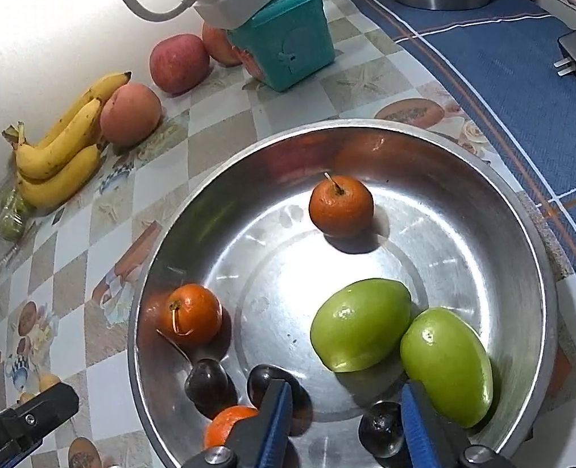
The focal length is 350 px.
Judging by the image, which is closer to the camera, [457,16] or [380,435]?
[380,435]

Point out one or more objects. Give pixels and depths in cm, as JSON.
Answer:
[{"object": "small dark round plum", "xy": [381, 430], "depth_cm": 12.9}, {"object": "shiny steel basin", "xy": [527, 263], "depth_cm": 13.4}]

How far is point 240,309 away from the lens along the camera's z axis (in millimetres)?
212

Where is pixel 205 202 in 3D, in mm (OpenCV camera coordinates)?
(-56, -22, 232)

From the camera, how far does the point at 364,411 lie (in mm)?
156

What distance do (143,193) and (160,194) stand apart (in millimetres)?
27

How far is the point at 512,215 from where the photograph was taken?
14.5cm

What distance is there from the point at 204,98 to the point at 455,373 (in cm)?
35.7

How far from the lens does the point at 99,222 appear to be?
32.5 centimetres

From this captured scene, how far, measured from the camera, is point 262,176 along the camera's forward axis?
0.768 ft

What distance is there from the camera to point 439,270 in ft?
0.58

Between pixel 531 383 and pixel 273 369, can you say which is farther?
pixel 273 369

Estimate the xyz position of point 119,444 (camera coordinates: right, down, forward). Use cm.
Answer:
(-13.2, 14.4, 20.0)

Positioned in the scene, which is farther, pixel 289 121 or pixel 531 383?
pixel 289 121

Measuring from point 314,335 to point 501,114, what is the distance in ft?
0.69

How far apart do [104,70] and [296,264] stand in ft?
1.40

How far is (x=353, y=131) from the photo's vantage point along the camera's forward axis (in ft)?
0.68

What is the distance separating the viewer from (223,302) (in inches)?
8.62
